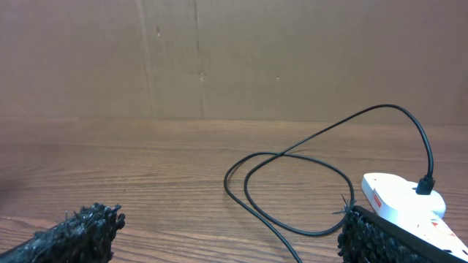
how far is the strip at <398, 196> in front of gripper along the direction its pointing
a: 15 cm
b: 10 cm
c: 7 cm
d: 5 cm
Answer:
a
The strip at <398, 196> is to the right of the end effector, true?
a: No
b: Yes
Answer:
b
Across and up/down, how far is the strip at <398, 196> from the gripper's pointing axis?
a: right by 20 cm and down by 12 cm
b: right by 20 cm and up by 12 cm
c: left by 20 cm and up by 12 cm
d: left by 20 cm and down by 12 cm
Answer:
a
